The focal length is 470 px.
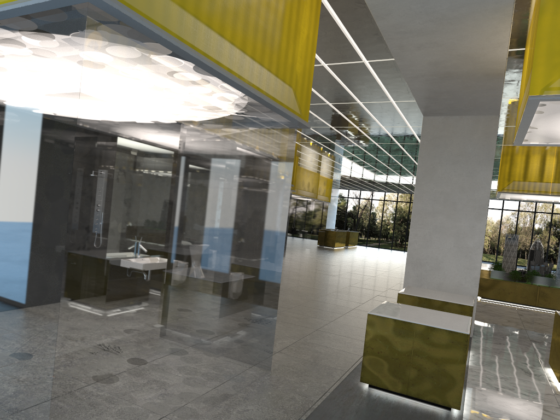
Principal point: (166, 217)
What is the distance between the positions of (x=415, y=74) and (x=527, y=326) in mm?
9350

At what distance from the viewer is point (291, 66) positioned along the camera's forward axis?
6.47 metres

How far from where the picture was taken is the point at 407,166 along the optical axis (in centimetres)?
2637

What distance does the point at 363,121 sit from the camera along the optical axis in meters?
15.8

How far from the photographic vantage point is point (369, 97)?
12690mm

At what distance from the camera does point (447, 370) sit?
6387 mm

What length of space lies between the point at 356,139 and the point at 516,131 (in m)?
12.2

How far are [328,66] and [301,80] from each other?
427 cm

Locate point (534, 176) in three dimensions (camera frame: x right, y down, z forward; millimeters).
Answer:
(13339, -1478, 16936)

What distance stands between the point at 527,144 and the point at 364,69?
3.60 meters

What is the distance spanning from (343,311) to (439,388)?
6400 millimetres

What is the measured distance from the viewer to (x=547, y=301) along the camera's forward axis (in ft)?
55.4

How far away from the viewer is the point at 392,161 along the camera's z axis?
24974 mm

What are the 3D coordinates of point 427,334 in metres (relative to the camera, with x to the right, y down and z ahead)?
(3.65, 1.64, 6.53)

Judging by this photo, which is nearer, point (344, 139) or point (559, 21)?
point (559, 21)

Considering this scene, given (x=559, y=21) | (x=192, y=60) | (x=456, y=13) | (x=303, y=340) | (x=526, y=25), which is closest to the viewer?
(x=192, y=60)

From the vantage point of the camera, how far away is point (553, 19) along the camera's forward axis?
17.7 feet

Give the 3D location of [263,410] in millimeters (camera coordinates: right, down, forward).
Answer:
(1214, 2432, 5870)

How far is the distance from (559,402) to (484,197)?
5403mm

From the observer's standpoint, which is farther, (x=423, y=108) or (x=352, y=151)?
(x=352, y=151)

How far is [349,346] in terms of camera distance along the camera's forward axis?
9.26m

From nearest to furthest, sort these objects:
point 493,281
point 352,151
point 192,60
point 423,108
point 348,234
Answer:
point 192,60 < point 423,108 < point 493,281 < point 352,151 < point 348,234

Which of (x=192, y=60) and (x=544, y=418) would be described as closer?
(x=192, y=60)
